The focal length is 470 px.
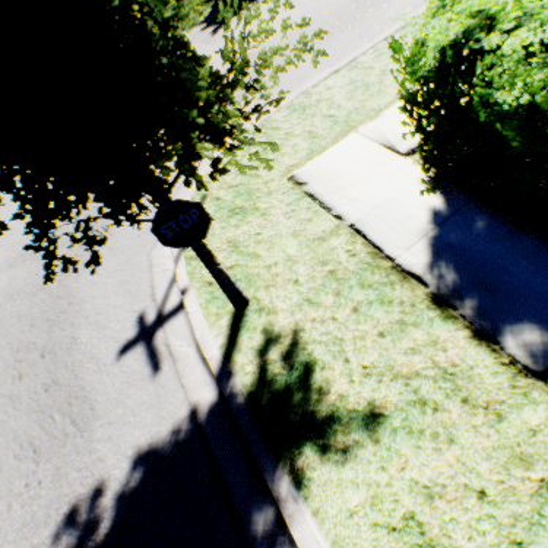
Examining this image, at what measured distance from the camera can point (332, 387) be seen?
4166 mm

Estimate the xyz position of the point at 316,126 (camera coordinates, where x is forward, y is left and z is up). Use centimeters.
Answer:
(707, -68, 233)

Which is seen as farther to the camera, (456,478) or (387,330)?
(387,330)

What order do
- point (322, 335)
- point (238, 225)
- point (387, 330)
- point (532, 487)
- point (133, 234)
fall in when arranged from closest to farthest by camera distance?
point (532, 487)
point (387, 330)
point (322, 335)
point (238, 225)
point (133, 234)

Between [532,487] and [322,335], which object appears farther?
[322,335]

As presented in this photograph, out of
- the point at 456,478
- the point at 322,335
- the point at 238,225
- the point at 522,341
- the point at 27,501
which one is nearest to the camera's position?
the point at 456,478

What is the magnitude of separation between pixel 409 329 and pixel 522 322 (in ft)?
3.06

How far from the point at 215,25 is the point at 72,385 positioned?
1142cm

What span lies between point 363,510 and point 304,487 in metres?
0.49

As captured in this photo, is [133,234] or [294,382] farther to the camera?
[133,234]

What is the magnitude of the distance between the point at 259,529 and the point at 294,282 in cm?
229

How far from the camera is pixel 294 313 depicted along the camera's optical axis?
4.88m

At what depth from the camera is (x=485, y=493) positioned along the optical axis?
3.18m

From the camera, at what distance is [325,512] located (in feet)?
11.8

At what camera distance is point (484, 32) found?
3.91 m

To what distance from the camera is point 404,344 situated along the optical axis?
13.5 feet

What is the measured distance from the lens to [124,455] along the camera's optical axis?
486 centimetres

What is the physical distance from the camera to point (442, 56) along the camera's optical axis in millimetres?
4042

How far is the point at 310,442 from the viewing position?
3.96 m

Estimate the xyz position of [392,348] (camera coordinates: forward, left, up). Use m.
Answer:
(4.14, -1.06, -0.64)

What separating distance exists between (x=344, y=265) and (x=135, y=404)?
262cm

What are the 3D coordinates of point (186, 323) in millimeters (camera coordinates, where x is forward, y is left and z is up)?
(5649, 984, -540)

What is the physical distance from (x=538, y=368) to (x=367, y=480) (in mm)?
1531
